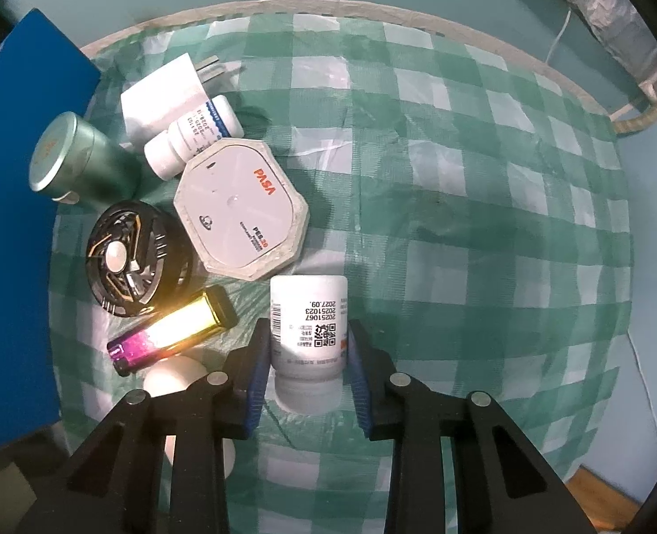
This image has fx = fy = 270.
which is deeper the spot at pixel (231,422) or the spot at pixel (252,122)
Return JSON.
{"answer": "spot at pixel (252,122)"}
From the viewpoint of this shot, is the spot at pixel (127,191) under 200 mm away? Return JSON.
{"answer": true}
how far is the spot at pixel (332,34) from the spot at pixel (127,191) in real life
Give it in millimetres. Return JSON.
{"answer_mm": 167}
